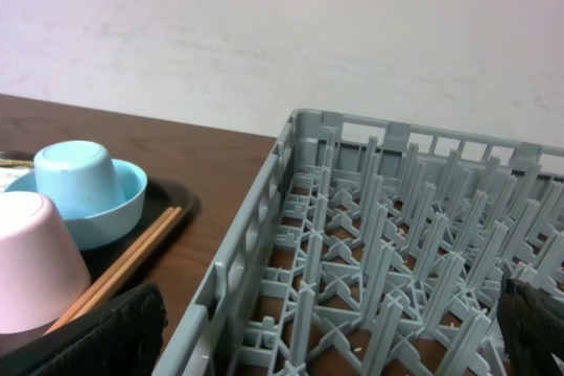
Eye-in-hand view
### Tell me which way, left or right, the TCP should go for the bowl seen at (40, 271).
For the bowl seen at (40, 271), it's left.

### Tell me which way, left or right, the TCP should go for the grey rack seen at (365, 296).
For the grey rack seen at (365, 296), it's right.

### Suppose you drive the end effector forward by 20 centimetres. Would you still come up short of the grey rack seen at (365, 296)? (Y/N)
N

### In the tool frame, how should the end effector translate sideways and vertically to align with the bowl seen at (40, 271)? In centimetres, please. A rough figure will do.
Shift 20 centimetres left and 8 centimetres down.

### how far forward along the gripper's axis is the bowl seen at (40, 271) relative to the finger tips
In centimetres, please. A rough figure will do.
Close to 12 centimetres.

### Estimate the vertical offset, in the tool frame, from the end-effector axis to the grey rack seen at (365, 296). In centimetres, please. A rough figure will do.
You'd move 13 centimetres down.

